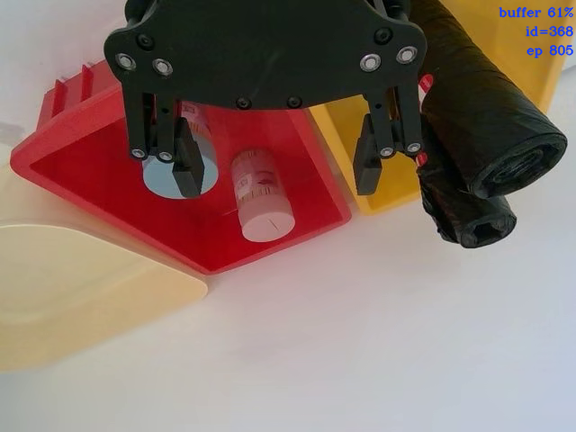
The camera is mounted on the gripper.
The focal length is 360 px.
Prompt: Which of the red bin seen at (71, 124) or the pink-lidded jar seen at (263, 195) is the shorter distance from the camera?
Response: the red bin

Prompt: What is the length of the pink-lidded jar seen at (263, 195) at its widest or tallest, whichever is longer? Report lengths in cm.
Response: 9.1 cm

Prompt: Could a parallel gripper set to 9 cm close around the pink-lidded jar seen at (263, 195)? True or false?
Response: true

